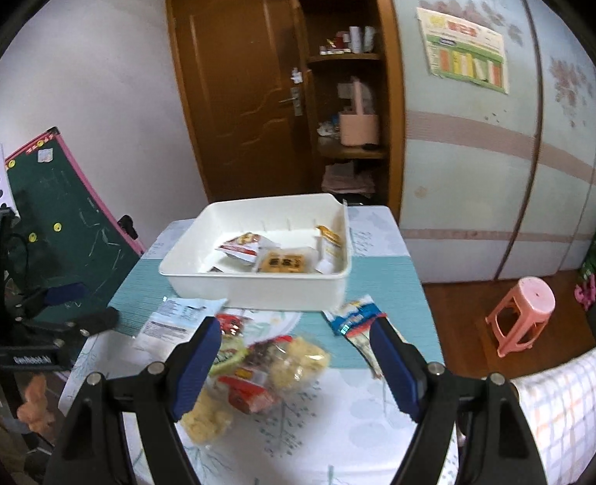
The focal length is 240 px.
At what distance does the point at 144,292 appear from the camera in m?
0.439

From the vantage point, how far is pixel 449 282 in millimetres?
1156

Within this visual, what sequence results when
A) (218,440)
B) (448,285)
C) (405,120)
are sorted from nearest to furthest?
(218,440), (405,120), (448,285)

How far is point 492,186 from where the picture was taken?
0.795 meters

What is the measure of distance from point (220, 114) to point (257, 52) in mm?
500

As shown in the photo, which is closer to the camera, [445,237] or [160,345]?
[160,345]

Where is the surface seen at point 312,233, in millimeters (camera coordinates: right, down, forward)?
(34, -21, 534)

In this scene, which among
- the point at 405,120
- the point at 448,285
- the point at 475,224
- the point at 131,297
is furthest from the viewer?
the point at 448,285

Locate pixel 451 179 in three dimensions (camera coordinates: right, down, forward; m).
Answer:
(0.651, -0.276, 0.830)

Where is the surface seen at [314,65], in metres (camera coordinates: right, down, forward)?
(0.076, -0.774, 0.825)

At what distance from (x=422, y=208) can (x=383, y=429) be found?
94.0 cm

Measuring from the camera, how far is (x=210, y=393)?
23.9 centimetres

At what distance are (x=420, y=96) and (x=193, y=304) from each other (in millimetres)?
943

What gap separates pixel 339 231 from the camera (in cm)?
50.3

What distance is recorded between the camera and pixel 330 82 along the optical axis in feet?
3.856

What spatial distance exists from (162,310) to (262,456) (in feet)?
0.891

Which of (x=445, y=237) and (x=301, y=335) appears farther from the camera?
(x=445, y=237)

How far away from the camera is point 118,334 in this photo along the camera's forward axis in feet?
1.127

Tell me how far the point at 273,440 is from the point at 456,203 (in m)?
1.090

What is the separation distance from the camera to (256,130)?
1443mm

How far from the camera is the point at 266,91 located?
127.2cm

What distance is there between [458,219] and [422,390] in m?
1.138

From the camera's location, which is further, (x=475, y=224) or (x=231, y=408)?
(x=475, y=224)
